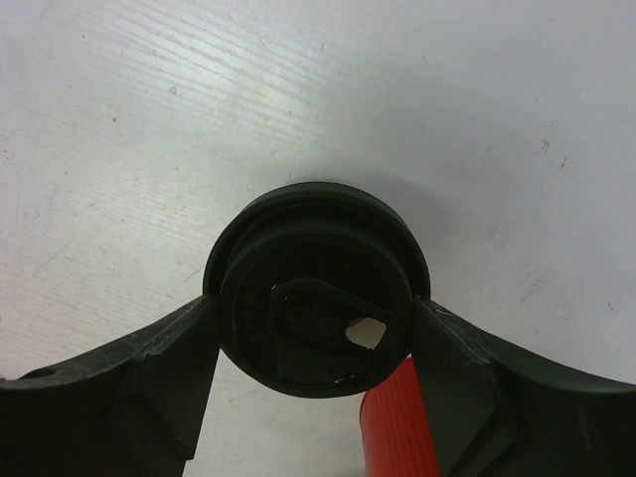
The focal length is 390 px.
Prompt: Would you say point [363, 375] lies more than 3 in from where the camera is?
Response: yes

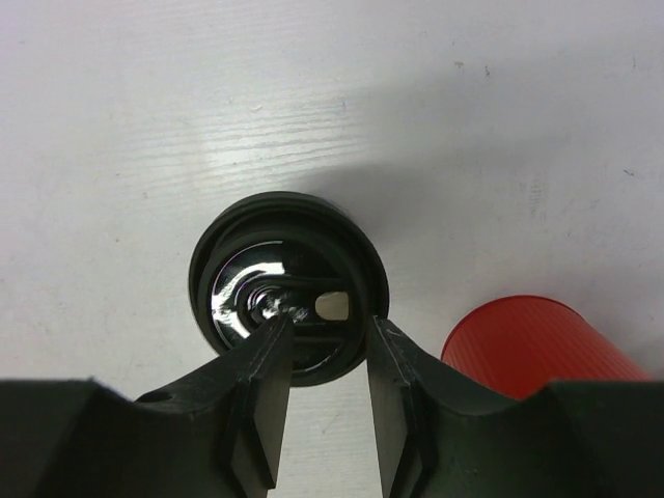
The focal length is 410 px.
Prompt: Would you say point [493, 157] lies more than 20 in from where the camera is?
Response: no

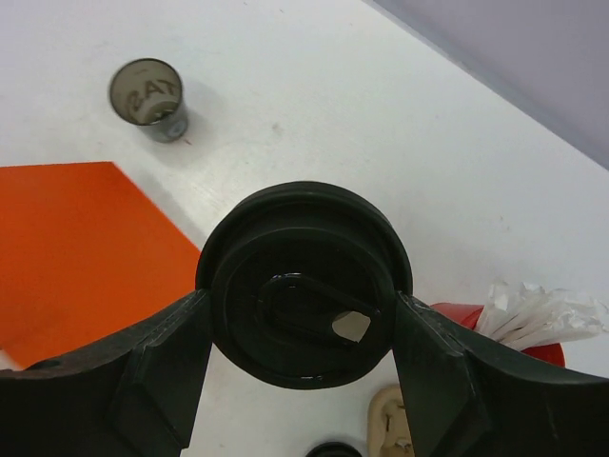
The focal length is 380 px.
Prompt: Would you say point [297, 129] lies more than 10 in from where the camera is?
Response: yes

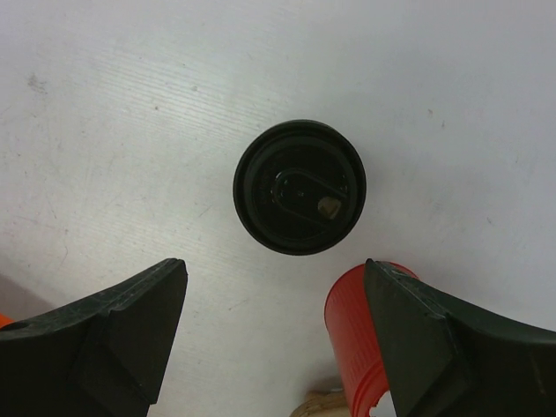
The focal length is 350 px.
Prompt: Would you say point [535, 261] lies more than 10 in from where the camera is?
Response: yes

